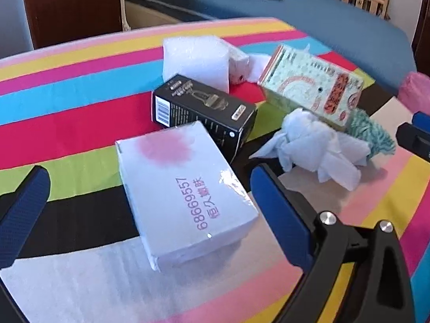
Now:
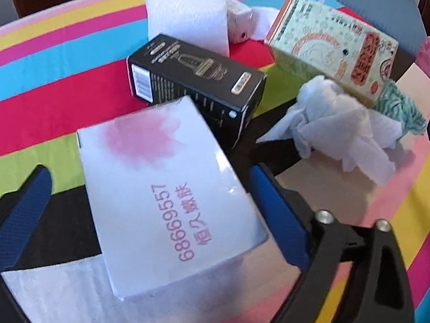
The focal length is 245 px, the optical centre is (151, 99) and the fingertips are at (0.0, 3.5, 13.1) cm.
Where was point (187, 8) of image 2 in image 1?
[198, 54]
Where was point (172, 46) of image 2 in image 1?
[186, 84]
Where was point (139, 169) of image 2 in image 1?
[167, 167]
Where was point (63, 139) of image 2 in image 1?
[95, 152]
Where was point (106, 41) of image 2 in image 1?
[128, 75]
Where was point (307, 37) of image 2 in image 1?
[290, 79]
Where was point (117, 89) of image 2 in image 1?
[139, 115]
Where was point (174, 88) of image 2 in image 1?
[188, 115]
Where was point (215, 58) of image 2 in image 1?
[219, 94]
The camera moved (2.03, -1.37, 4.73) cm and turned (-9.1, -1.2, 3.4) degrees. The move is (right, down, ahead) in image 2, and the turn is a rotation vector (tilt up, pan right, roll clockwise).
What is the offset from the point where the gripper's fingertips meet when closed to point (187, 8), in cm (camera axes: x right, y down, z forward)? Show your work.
Same point in image 1: (198, 54)
Lens distortion: small
With the camera's turn undone = (198, 54) rotated by (9.1, 1.2, -3.4) degrees = (201, 9)
Parallax in x = 201 - 187 = 14 px
Pixels from centre = 201 - 151 = 50 px
Depth = (focal length · move right - pixels from centre · move ahead) / parallax = (245 · 2.03 - 50 · 4.73) / 14 = (497.35 - 236.5) / 14 = 260.85 / 14 = 18.6 cm
Right of the camera ≈ 2.9 cm
Down from the camera ≈ -7.3 cm
From the fingertips = (right, down, depth) - fingertips = (2.9, -7.3, 18.6) - (0.0, 3.5, 13.1) = (2.9, -10.8, 5.5) cm
Would closing now pinch that exact spot? no
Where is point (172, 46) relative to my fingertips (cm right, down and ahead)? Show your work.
Same point in image 1: (186, 84)
Lens distortion: small
With the camera's turn undone = (186, 84) rotated by (9.1, 1.2, -3.4) degrees = (190, 42)
Parallax in x = 190 - 172 = 18 px
Pixels from centre = 190 - 151 = 39 px
Depth = (focal length · move right - pixels from centre · move ahead) / parallax = (245 · 2.03 - 39 · 4.73) / 18 = (497.35 - 184.47) / 18 = 312.88 / 18 = 17.4 cm
Right of the camera = (x - centre x) · depth / focal length = (172 - 151) · 17.4 / 245 = 1.5 cm
Down from the camera = (y - centre y) · depth / focal length = (46 - 99) · 17.4 / 245 = -3.8 cm
From the fingertips = (right, down, depth) - fingertips = (1.5, -3.8, 17.4) - (0.0, 3.5, 13.1) = (1.5, -7.3, 4.3) cm
Would closing now pinch that exact spot? no
